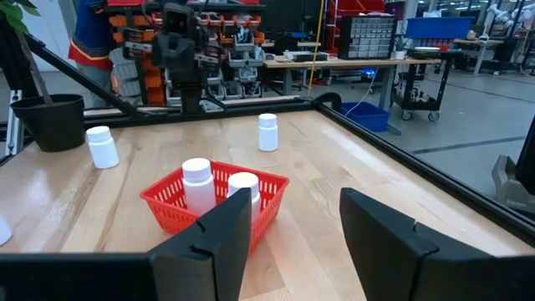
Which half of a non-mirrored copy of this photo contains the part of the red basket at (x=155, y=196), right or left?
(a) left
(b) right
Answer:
(a) left
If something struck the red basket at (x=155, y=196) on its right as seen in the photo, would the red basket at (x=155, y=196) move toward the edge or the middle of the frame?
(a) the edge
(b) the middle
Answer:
(a) the edge
